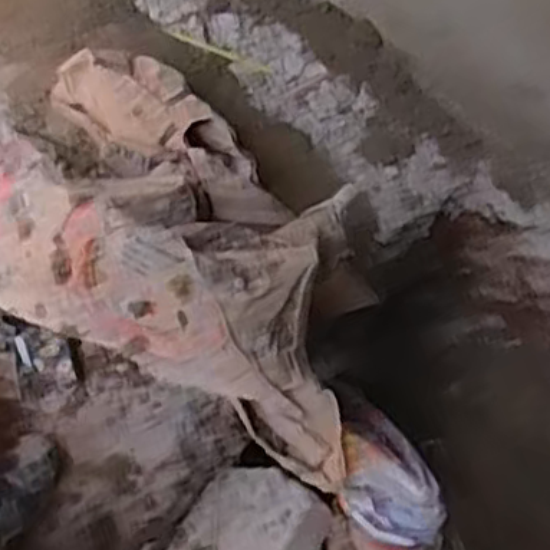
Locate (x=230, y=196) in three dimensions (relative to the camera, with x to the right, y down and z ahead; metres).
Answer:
(-0.062, -0.111, 1.279)

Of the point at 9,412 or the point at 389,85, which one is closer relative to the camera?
the point at 9,412

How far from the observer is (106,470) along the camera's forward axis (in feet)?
4.232

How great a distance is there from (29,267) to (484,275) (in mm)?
825

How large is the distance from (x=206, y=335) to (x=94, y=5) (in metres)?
0.721

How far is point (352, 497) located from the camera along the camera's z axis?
46.52 inches

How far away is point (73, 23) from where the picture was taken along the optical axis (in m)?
1.547

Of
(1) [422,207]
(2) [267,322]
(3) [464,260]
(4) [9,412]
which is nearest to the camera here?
(2) [267,322]

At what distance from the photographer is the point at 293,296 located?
111.2 cm

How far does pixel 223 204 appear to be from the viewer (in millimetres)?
1282

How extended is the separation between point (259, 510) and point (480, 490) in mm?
523

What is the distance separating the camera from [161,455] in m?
1.306

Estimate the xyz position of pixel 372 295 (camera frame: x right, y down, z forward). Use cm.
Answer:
(14.9, 3.0, 142.1)

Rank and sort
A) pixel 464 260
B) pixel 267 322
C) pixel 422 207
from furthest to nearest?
pixel 464 260
pixel 422 207
pixel 267 322

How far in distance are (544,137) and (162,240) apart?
62.0 centimetres

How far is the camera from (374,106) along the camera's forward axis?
1491 millimetres

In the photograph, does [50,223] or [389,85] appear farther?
[389,85]

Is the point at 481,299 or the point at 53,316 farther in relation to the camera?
the point at 481,299

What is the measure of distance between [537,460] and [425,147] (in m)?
0.597

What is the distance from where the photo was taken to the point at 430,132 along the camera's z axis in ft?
4.827

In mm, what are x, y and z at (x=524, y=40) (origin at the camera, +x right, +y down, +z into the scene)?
(349, -327, 1268)

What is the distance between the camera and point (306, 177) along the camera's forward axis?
147.9cm

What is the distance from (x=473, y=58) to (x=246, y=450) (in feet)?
2.229
